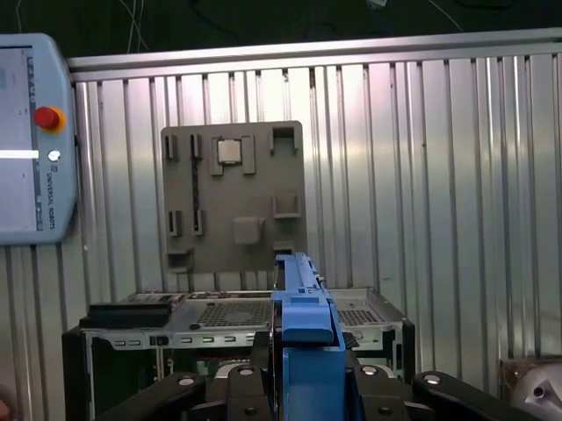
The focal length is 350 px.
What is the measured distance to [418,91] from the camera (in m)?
0.518

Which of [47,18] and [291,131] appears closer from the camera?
[291,131]

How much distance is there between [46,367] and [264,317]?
1.279 ft

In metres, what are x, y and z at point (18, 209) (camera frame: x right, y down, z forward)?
(-0.375, -0.008, 0.495)

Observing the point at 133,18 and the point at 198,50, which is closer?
the point at 198,50

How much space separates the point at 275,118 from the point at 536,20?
1442mm

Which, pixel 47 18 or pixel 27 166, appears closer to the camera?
pixel 27 166

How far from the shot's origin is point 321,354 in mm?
120

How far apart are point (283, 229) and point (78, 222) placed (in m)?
0.311

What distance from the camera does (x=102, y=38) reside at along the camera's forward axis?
1.346 meters

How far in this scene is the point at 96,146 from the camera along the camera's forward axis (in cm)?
52.2

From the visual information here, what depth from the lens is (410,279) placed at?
0.524 meters

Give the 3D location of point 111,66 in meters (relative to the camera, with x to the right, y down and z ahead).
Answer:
(-0.250, -0.222, 0.518)

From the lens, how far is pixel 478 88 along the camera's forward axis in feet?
1.692

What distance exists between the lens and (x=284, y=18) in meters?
1.327

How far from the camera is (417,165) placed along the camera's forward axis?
1.705 ft

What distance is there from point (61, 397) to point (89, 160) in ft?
1.217
